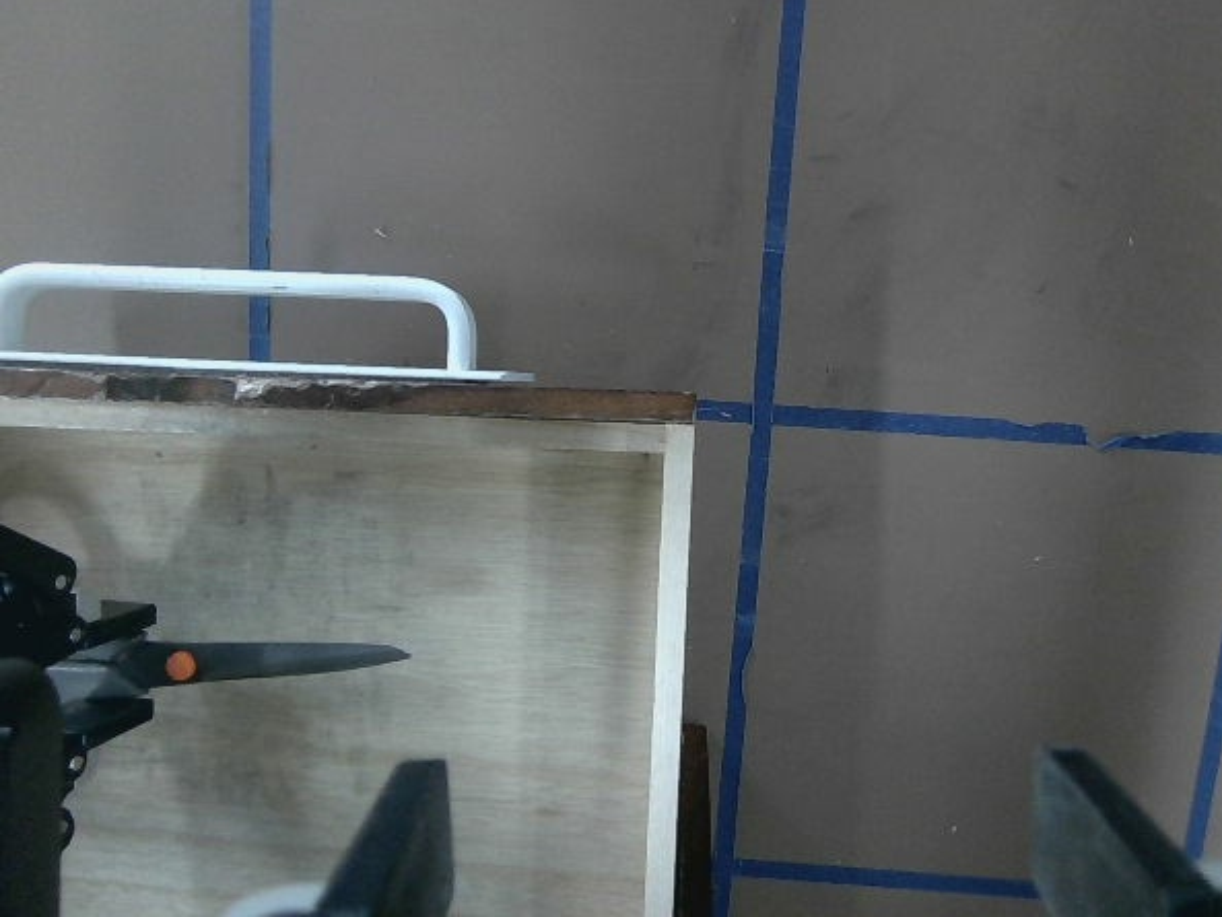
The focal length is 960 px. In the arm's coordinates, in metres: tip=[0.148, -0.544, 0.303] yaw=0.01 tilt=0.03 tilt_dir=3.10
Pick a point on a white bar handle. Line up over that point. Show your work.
White bar handle: at (25, 279)
Where the gripper would land: (715, 483)
Offset right in the image ≈ -0.237 m
Offset up in the image ≈ 0.096 m
Image right, in the arm's axes = (cos(yaw), sin(yaw)) = (cos(0.01), sin(0.01)) = (1.000, 0.010)
Image up, in the arm's axes = (-sin(yaw), cos(yaw)) = (-0.010, 1.000)
Move = offset right * image right + offset up * image up = -0.237 * (1.000, 0.010) + 0.096 * (-0.010, 1.000) = (-0.238, 0.094) m
Goal = tip + move = (0.148, -0.544) + (-0.238, 0.094) = (-0.090, -0.450) m
Length of the move = sqrt((-0.238)^2 + 0.094^2) = 0.256 m
Lined up before moving (within 0.02 m)? 0.256 >= 0.02, so no
